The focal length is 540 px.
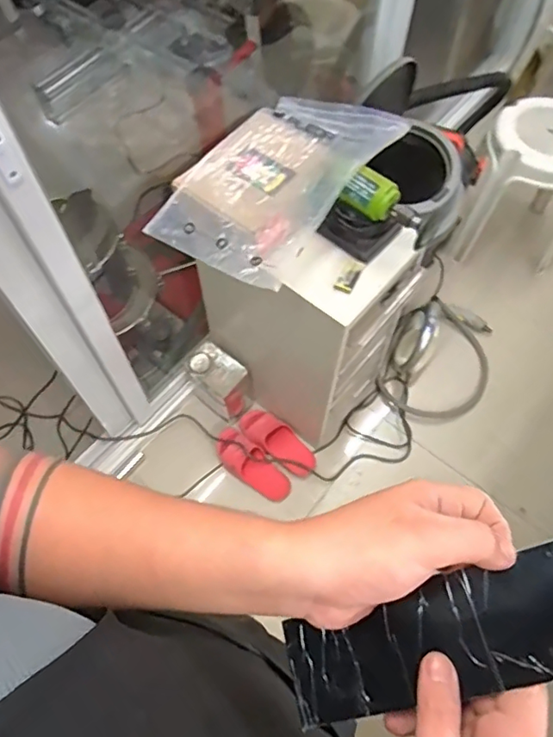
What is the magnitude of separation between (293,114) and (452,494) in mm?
980

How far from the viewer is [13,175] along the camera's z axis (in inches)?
29.27

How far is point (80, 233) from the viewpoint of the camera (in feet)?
4.606

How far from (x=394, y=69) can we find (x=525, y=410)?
105.0cm

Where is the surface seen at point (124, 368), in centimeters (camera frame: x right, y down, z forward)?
(-37.9, 0.1, 134.3)

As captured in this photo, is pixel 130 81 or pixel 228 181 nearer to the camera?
pixel 228 181

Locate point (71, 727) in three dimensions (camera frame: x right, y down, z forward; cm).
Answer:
(-7.6, 13.2, 19.9)

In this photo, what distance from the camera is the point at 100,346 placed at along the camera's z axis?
4.007 ft

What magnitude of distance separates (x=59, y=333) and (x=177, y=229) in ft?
1.285

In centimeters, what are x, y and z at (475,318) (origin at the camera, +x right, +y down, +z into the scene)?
(64.4, -16.1, 174.6)

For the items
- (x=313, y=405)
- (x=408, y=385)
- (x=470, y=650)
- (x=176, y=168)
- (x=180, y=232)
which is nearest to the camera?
(x=470, y=650)

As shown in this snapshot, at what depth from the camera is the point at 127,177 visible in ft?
3.608

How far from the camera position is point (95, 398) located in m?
1.397

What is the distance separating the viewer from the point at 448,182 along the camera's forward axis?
50.07 inches

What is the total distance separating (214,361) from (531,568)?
0.891 m

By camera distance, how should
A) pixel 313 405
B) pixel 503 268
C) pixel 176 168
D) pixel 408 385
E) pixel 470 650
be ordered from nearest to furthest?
pixel 470 650, pixel 176 168, pixel 313 405, pixel 408 385, pixel 503 268

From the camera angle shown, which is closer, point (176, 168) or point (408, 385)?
point (176, 168)

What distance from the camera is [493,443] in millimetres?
1632

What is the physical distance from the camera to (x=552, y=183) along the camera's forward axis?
160.9 centimetres

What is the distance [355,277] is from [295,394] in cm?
51.3

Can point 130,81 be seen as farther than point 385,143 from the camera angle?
Yes

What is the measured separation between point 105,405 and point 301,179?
31.29 inches

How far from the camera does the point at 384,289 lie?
102.6 cm
